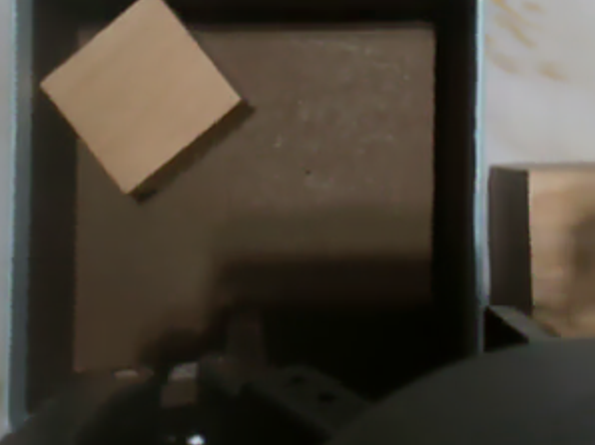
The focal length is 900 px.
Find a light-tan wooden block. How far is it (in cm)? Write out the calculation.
Position in the image: (142, 94)
Endpoints: (84, 138), (197, 46)
Apparent size = √((197 - 84)² + (138 - 46)²) = 146 px
Real size ≈ 4.9 cm
Distance = focal length × real size / apparent size = 900 × 4.9 / 146 = 30.2 cm
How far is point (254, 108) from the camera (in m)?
0.34
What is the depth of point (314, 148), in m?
0.34
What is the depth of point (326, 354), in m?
0.34
